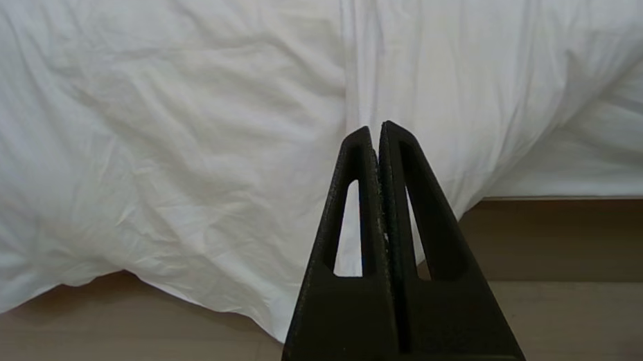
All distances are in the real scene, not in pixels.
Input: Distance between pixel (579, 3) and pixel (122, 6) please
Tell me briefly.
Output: Roughly 46.0 centimetres.
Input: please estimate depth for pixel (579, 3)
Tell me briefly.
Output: Estimated at 37.1 centimetres.
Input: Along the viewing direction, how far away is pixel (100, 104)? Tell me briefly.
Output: 51.9 centimetres.
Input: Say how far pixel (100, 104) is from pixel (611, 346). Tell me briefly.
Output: Estimated: 81.3 centimetres.
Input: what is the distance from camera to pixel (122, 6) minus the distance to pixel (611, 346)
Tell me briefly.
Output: Approximately -20.8 centimetres.
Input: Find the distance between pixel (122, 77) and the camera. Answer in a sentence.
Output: It's 49.8 centimetres away.
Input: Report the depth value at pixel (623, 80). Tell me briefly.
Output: 42.6 centimetres, roughly.
